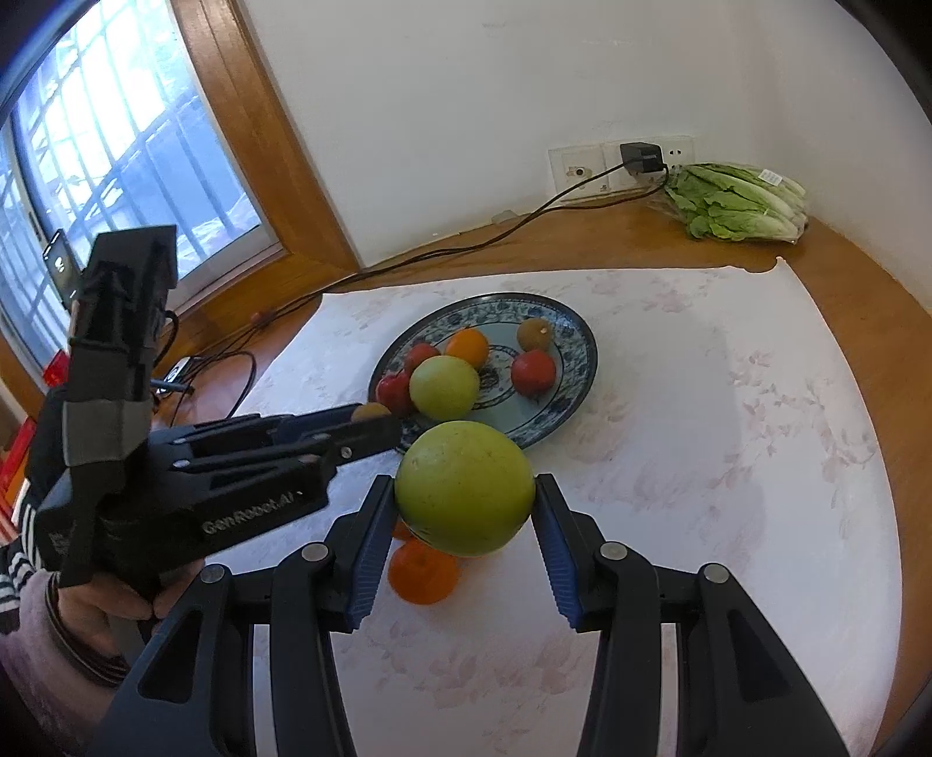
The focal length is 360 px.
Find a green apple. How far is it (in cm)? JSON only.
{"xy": [464, 482], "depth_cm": 10.0}
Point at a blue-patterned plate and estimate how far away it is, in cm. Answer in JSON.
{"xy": [522, 418], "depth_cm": 23.6}
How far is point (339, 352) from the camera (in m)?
0.371
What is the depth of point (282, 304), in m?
0.537
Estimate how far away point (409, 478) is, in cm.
10.7
